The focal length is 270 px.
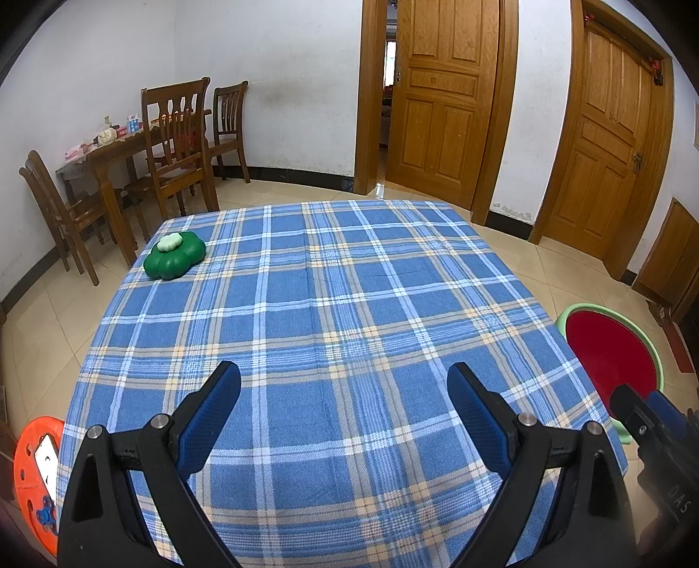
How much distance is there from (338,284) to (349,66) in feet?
5.790

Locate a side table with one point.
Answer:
(106, 191)

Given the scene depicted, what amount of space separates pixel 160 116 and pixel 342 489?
1.408 metres

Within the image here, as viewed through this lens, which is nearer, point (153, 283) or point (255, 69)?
point (153, 283)

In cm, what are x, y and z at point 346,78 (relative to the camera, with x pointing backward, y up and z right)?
(-137.7, 138.7, 0.2)

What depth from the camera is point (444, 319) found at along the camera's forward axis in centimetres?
26.2

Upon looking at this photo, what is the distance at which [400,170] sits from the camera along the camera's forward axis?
200.8 cm

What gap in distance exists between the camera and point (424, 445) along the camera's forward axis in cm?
16.7

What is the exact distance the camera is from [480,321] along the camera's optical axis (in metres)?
0.258

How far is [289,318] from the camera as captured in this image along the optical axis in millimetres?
260

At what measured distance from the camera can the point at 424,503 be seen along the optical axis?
132mm

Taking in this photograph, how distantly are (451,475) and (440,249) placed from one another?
0.951ft

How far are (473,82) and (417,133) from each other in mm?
617

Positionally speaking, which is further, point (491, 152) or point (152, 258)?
point (491, 152)

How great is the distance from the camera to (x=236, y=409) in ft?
0.601

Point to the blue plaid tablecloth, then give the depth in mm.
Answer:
(328, 315), 264 mm

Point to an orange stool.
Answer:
(35, 476)

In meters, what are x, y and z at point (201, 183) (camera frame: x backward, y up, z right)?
(-1.310, 0.613, -0.838)

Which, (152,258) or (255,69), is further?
(255,69)

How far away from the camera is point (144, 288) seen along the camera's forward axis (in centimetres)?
28.2
